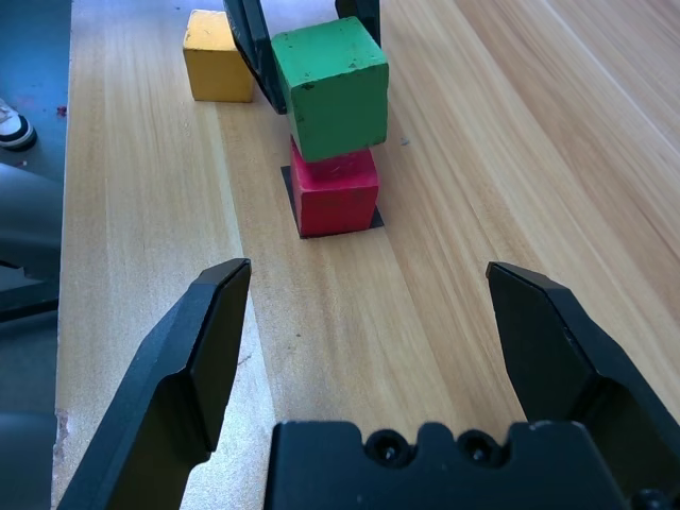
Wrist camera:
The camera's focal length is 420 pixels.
I want to know how far the spot at (559, 63) is from the spot at (445, 345). In millimeters, please.
266
The spot at (445, 345) — depth? In millimeters, please.
206
Distance between the spot at (203, 311) and the spot at (530, 224) please
In millimeters, please.
215
Which of the two, the spot at (530, 224) or the spot at (559, 63), is further from the camera?
spot at (559, 63)
How far off is the spot at (333, 43) from whoever took this picture? In millimeters, please.
171
I'd like the distance from the camera to the spot at (203, 311). In millimeters, please.
93
hey which is further back, the spot at (22, 97) or the spot at (549, 104)
spot at (22, 97)
